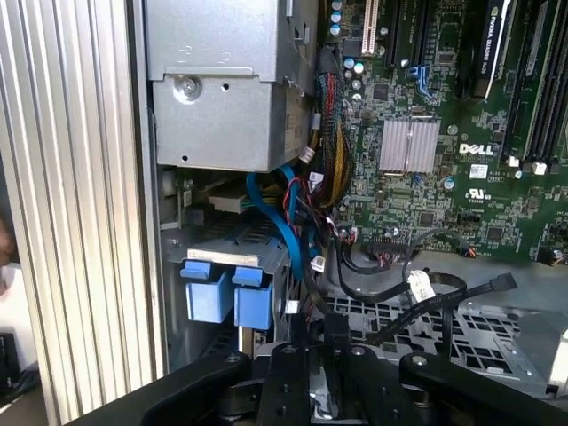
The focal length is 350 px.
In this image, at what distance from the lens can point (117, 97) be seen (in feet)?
1.19

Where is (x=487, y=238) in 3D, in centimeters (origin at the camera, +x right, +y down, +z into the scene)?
(17.7, 1.8, 30.4)

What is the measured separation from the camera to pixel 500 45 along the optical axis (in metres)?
0.21

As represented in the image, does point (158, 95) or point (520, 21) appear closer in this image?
point (158, 95)

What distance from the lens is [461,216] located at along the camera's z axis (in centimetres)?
29.8

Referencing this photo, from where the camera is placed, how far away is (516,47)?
0.845 ft

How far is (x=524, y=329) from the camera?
27.7 centimetres

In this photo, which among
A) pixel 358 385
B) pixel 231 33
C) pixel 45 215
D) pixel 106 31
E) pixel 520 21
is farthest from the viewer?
pixel 45 215

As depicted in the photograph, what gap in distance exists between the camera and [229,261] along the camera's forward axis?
20.5 cm

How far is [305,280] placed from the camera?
0.23 meters

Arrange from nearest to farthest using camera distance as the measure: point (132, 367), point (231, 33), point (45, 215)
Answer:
point (231, 33)
point (45, 215)
point (132, 367)

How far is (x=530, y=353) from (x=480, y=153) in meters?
0.16

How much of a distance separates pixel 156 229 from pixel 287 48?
12.2cm

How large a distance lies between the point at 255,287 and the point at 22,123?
365 millimetres

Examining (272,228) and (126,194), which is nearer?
(272,228)

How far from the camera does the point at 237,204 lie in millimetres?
252

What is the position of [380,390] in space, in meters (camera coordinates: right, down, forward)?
(0.024, 0.044, 0.088)

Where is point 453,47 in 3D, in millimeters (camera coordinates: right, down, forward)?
(131, -132, 270)

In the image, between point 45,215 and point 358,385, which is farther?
point 45,215

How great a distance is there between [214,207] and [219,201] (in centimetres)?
2.2

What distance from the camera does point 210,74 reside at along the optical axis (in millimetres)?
169

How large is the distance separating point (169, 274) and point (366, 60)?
22.4cm

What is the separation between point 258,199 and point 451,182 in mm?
161
